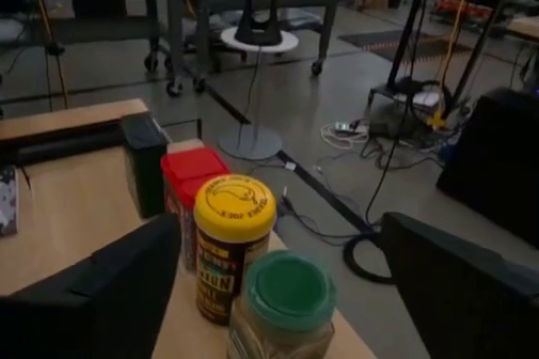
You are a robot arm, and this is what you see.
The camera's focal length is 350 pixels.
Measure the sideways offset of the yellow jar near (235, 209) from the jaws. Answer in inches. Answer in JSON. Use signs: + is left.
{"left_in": 0.7}

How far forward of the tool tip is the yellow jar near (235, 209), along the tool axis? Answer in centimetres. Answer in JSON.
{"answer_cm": 8.3}

